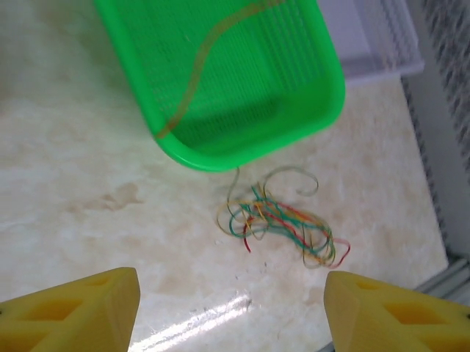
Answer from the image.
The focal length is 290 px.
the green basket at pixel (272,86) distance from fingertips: 38.8 cm.
